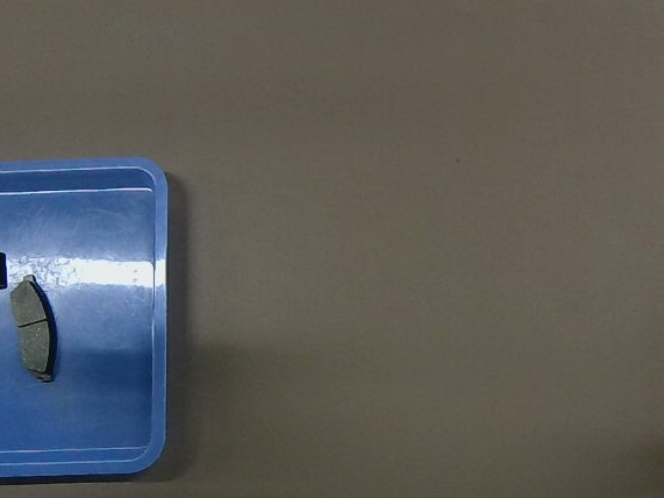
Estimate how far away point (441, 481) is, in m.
0.841
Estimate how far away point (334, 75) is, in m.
0.893
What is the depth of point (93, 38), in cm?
89.3
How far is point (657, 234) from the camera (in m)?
0.876
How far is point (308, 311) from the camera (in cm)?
86.4
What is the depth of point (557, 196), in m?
0.880
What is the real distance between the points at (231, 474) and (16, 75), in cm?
50.8
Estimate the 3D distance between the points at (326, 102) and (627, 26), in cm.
34.9
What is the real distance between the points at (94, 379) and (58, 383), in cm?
3.8
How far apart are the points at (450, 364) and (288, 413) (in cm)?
18.0
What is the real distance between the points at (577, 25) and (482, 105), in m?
0.141
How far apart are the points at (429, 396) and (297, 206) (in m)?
0.255
